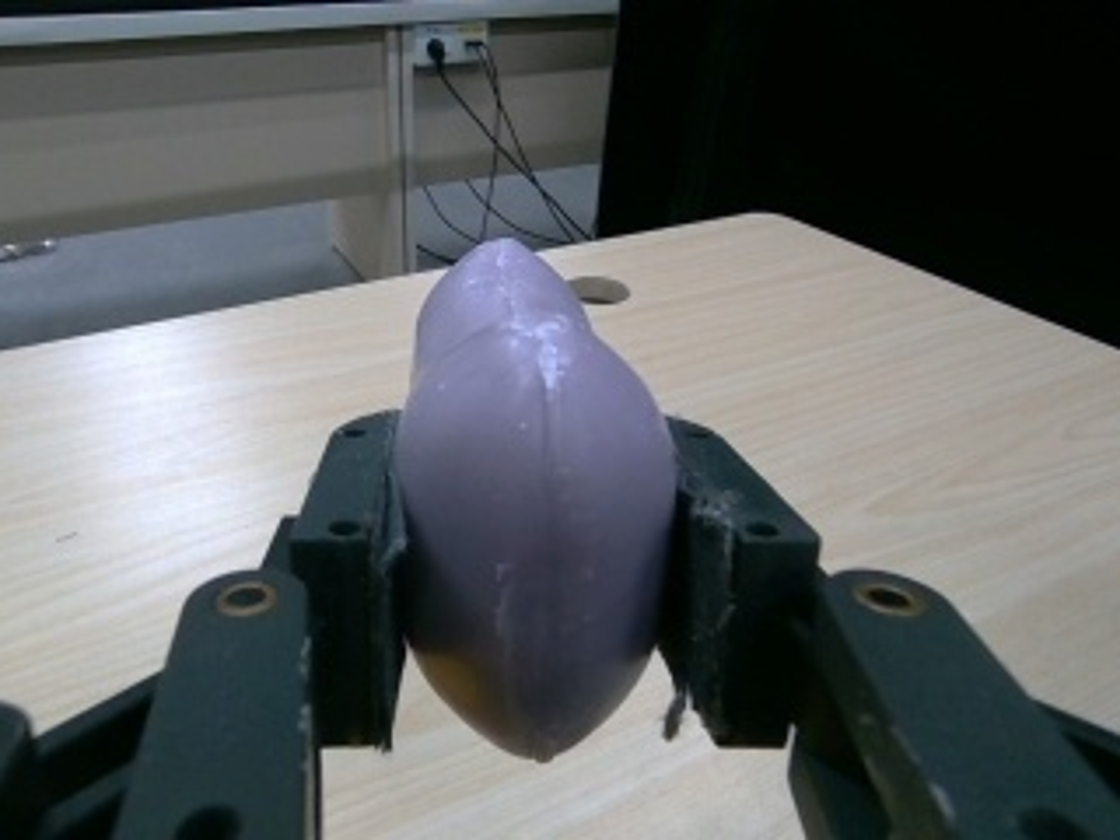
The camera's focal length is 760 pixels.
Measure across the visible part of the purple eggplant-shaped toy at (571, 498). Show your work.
Real size ≈ 2.9 cm
Opposite edges: (404, 498), (673, 498)
Apparent size = 673 - 404 = 269 px
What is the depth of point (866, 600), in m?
0.07
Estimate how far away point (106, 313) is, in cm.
226.3
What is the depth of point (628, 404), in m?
0.08
